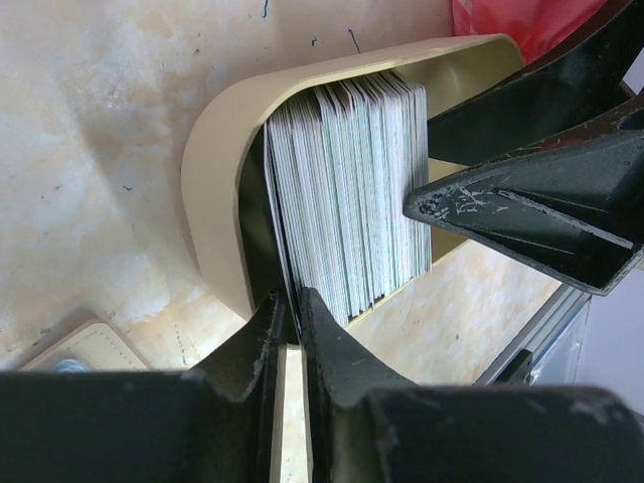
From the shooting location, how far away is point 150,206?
154mm

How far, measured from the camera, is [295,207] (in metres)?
0.142

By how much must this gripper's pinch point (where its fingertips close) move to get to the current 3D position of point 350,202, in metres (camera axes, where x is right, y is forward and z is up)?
(0.020, 0.010, 0.033)

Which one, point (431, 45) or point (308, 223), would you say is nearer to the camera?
point (308, 223)

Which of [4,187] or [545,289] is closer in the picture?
[4,187]

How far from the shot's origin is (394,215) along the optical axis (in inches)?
7.06

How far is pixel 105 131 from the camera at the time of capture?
136 mm

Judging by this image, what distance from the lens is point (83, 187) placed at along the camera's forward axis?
136 mm

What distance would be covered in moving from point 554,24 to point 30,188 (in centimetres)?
23.1

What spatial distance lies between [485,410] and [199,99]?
5.91 inches

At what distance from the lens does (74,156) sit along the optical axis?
0.132 metres

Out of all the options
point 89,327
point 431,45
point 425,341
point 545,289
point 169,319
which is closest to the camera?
point 89,327

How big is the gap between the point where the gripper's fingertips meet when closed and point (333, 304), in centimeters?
2.3

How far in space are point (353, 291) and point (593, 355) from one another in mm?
694

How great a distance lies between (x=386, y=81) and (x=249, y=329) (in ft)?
0.366

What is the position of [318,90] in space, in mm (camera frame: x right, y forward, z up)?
(-1, 146, 51)

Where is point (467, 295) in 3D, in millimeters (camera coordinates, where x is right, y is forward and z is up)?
(119, 366, -44)

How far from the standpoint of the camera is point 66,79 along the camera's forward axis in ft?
0.408

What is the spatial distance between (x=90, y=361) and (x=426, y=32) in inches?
8.80

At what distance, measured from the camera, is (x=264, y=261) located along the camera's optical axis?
0.498 feet

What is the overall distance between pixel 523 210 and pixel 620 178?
3.2 cm

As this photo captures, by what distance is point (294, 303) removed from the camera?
12.6 centimetres

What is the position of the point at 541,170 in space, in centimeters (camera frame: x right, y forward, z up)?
(7.8, 15.9, 2.5)

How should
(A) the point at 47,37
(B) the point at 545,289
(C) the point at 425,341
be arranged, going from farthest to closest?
(B) the point at 545,289 > (C) the point at 425,341 > (A) the point at 47,37

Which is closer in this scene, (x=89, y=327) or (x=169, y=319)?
(x=89, y=327)

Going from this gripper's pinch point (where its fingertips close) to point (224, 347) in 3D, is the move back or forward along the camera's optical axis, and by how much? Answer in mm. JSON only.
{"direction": "back", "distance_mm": 57}

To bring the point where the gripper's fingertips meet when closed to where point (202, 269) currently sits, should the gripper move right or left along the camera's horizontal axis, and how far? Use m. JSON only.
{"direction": "left", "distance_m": 0.036}
